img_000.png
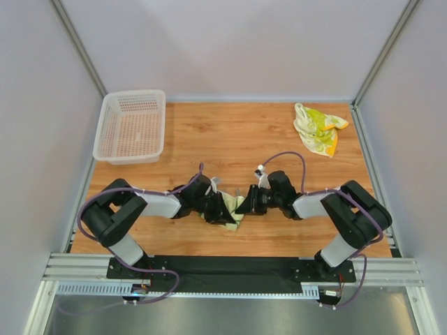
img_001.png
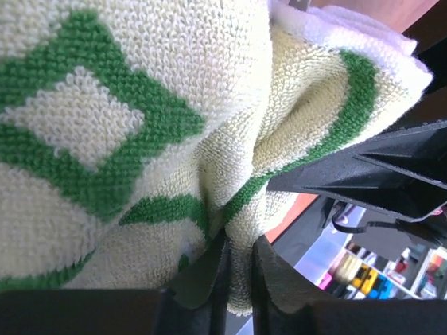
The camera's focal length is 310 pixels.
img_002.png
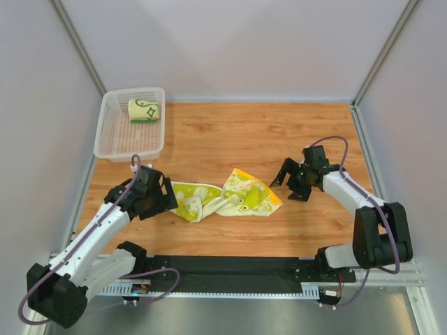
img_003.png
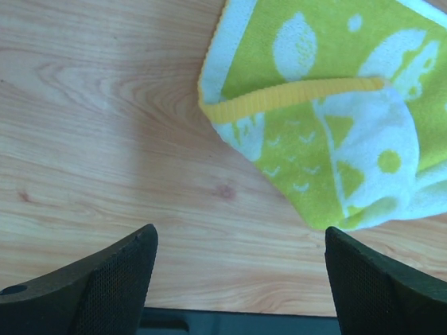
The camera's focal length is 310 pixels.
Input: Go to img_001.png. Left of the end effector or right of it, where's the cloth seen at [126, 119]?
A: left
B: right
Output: A: left
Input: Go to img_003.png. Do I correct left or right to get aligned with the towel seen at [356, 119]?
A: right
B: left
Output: A: right
